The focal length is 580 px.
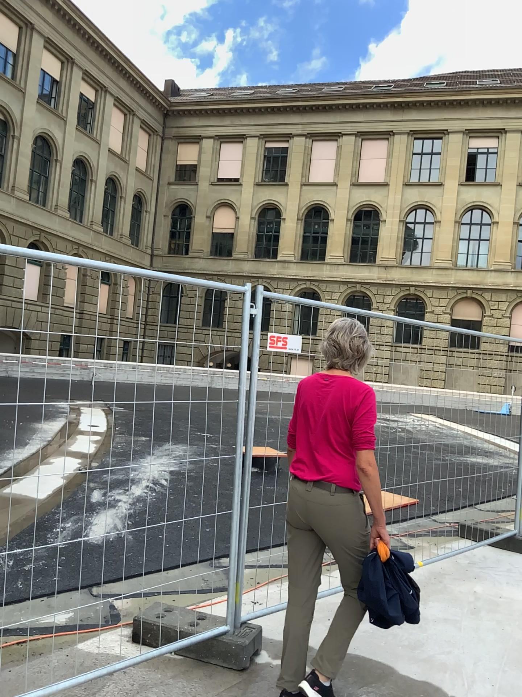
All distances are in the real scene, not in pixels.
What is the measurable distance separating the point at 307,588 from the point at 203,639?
71cm

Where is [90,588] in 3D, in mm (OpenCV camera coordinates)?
(-1117, 1563, 3750)

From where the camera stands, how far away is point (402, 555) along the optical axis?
2.58 metres

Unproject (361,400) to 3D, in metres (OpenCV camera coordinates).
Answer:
(0.44, 0.24, 2.54)

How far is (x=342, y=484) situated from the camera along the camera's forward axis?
253 centimetres

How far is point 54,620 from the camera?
328 cm

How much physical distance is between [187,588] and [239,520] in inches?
45.0

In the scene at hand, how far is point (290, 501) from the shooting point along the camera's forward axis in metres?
2.64

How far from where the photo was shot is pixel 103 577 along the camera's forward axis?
380 centimetres

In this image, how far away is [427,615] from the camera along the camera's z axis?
149 inches

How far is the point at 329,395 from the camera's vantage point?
8.44 ft

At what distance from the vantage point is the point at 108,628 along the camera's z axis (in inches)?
128

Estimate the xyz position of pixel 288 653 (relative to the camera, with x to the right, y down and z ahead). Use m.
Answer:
(0.12, 1.36, 2.57)

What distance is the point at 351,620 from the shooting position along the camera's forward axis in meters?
2.65
